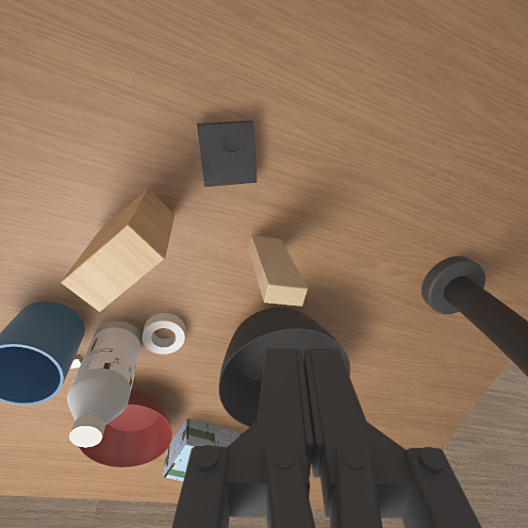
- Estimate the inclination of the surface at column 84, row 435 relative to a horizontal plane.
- 0°
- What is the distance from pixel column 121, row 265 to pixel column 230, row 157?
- 0.162m
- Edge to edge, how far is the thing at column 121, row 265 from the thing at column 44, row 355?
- 0.102m
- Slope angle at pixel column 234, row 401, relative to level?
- 77°
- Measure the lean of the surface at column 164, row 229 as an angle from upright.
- 0°
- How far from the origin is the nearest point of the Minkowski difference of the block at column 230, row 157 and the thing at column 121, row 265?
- 0.052m
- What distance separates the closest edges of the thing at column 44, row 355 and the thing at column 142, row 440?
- 0.073m
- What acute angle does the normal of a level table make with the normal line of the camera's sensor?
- 28°
